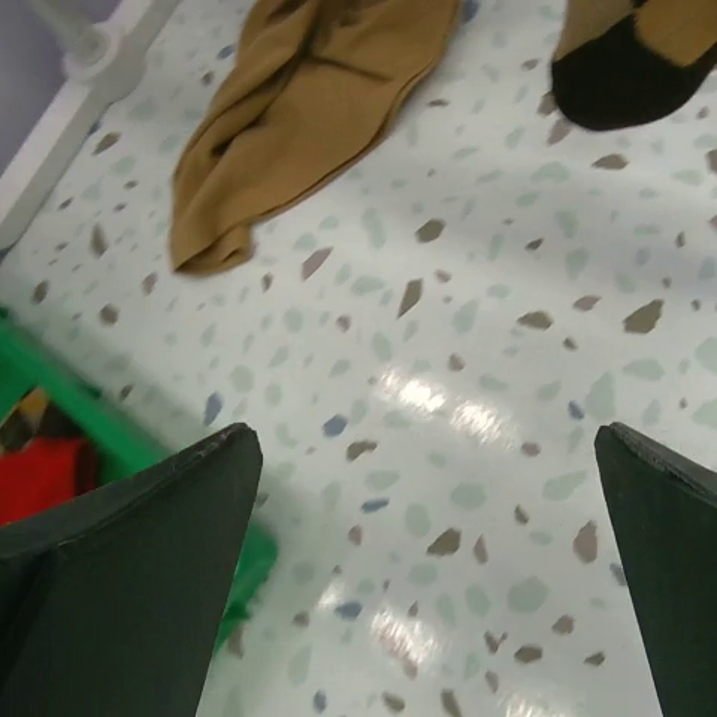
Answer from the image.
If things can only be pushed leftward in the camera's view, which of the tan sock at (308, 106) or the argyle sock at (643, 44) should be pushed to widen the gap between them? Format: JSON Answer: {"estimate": "the tan sock"}
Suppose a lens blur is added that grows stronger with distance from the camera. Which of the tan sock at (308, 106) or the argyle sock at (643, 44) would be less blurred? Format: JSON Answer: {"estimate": "the argyle sock"}
